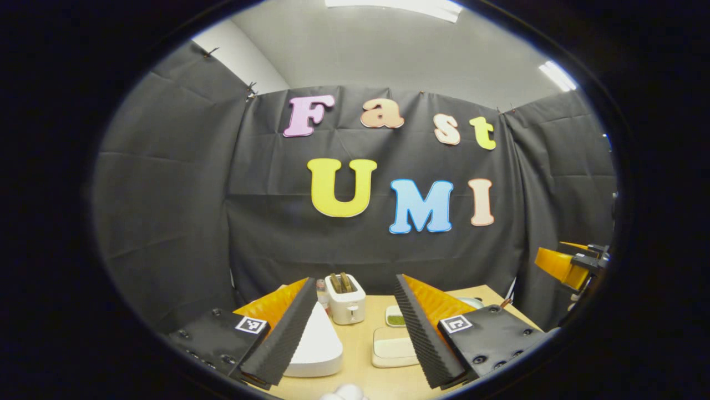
- How far does the table at 364,333 lie from the point of view of this shot, in cm?
- Approximately 51.8 cm
- Find the depth of the toaster at 345,299. Answer in cm.
- Approximately 57.5 cm
- Is the surface at 282,85 or is the surface at 445,164 the farther one from the camera?
- The surface at 282,85
- From the camera, how far is the surface at 239,173, in cm?
- Approximately 93.5 cm
- How far do you reckon the surface at 323,180 is from the surface at 239,173, in cm?
- Approximately 57.3 cm
- Measure the straight-line distance from the table at 364,333 to the surface at 420,183. Answer in cm.
- Approximately 88.0 cm
- Given 140 cm, is the surface at 441,250 nearer the camera than that? Answer yes or no.
- Yes
